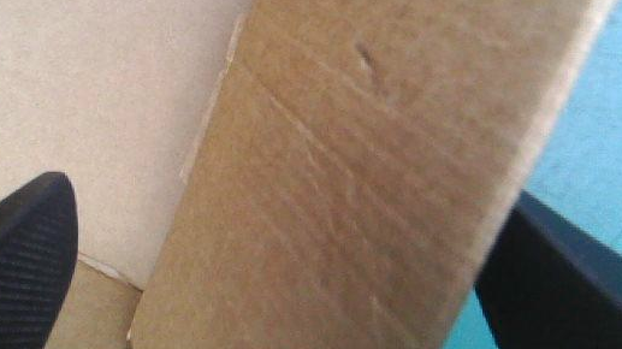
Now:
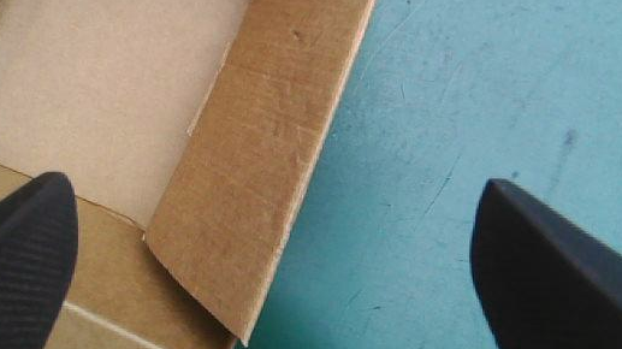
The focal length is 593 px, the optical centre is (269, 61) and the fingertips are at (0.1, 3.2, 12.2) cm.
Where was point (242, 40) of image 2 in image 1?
[259, 21]
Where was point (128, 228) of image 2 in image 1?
[112, 285]
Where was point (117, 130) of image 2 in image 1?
[76, 141]
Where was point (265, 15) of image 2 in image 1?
out of view
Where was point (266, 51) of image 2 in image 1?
[304, 69]
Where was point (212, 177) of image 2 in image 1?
[216, 300]
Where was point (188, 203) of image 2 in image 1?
[182, 326]
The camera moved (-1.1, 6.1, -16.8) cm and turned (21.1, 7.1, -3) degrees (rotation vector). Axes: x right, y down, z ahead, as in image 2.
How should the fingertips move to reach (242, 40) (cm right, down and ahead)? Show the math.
In image 1: (259, 21)
Lens distortion: small
Corrected for the turn = (259, 21) rotated by (-21.1, -7.1, 3) degrees = (178, 243)
Disparity in y = 243 - 40 = 203 px
Pixels from centre = 243 - 61 = 182 px
Depth = (focal length × move down - pixels from centre × move ahead) / disparity = (593 × 6.1 - 182 × (-16.8)) / 203 = (3617.3 - (-3057.6)) / 203 = 6674.9 / 203 = 32.9 cm
Right of the camera = (x - centre x) × depth / focal length = (242 - 269) × 32.9 / 593 = -1.5 cm
Down from the camera = (y - centre y) × depth / focal length = (40 - 61) × 32.9 / 593 = -1.2 cm
From the fingertips = (right, down, depth) - fingertips = (-1.5, -1.2, 32.9) - (0.1, 3.2, 12.2) = (-1.6, -4.4, 20.7) cm
Between the fingers? no
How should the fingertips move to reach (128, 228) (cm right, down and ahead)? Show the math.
In image 1: (112, 285)
Lens distortion: small
Corrected for the turn = (112, 285) rotated by (-21.1, -7.1, 3) degrees = (-46, 598)
Disparity in y = 598 - 228 = 370 px
Pixels from centre = 598 - 61 = 537 px
Depth = (focal length × move down - pixels from centre × move ahead) / disparity = (593 × 6.1 - 537 × (-16.8)) / 370 = (3617.3 - (-9021.6)) / 370 = 12638.9 / 370 = 34.2 cm
Right of the camera = (x - centre x) × depth / focal length = (128 - 269) × 34.2 / 593 = -8.1 cm
Down from the camera = (y - centre y) × depth / focal length = (228 - 61) × 34.2 / 593 = 9.6 cm
From the fingertips = (right, down, depth) - fingertips = (-8.1, 9.6, 34.2) - (0.1, 3.2, 12.2) = (-8.2, 6.4, 22.0) cm
Between the fingers? no
